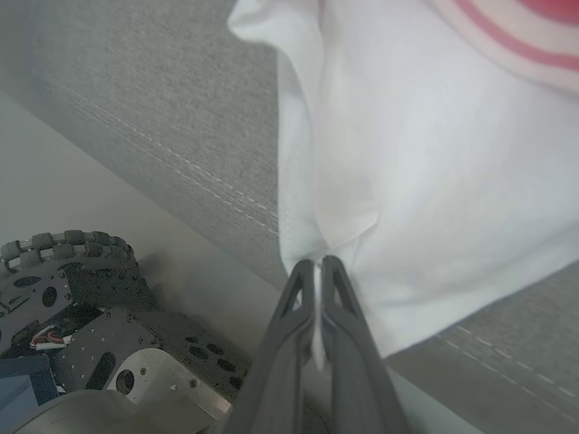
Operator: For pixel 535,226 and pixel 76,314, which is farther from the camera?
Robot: pixel 76,314
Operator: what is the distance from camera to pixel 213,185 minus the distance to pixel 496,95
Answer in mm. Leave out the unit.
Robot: 57
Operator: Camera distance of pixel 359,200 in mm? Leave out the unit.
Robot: 102
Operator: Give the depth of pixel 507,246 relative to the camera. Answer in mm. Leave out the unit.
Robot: 83
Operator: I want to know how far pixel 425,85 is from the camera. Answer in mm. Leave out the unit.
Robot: 92
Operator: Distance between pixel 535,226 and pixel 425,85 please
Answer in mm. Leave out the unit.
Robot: 50
